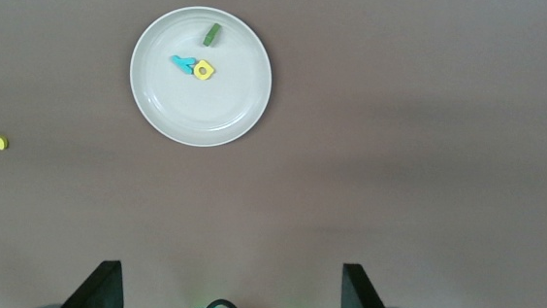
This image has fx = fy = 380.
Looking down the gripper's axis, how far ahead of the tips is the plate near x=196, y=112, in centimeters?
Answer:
Roughly 40.9 cm ahead of the tips.
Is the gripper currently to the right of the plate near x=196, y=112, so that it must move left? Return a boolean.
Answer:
true
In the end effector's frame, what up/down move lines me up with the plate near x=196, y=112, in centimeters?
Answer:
You'd move 4.8 cm up.
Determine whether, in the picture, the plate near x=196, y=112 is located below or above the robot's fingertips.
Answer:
In the picture, the plate near x=196, y=112 is above the robot's fingertips.
